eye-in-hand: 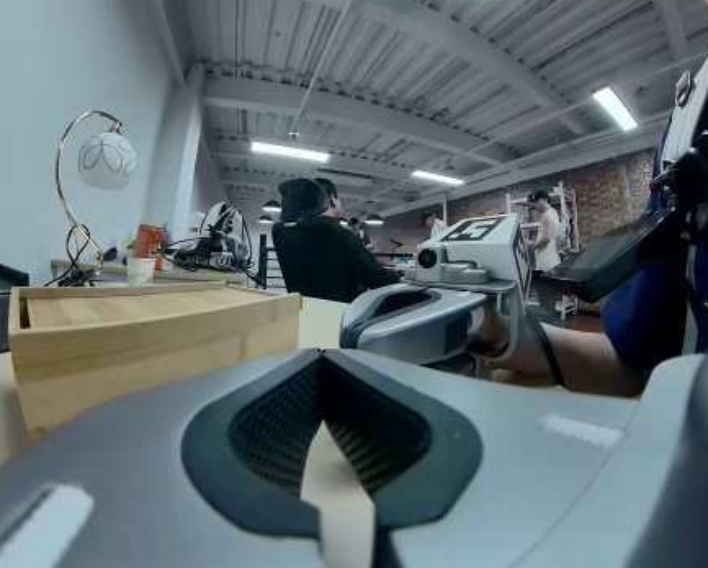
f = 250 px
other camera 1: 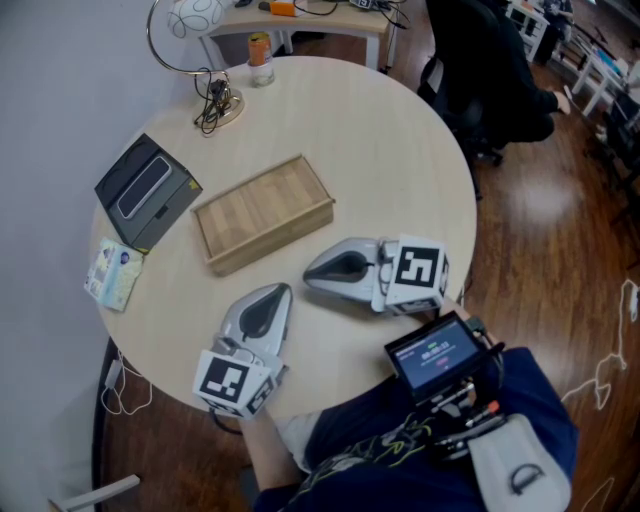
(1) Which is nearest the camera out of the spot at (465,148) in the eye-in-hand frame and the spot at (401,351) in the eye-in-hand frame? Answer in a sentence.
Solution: The spot at (401,351) in the eye-in-hand frame is nearer.
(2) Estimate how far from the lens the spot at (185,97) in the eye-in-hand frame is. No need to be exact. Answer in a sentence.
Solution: The camera is 1.7 meters from the spot at (185,97) in the eye-in-hand frame.
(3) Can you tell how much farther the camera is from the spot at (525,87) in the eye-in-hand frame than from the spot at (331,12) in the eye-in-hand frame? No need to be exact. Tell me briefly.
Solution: About 0.5 meters further away.
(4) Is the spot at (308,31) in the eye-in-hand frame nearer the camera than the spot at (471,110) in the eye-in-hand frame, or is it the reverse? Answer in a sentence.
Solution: That would be the spot at (308,31) in the eye-in-hand frame.
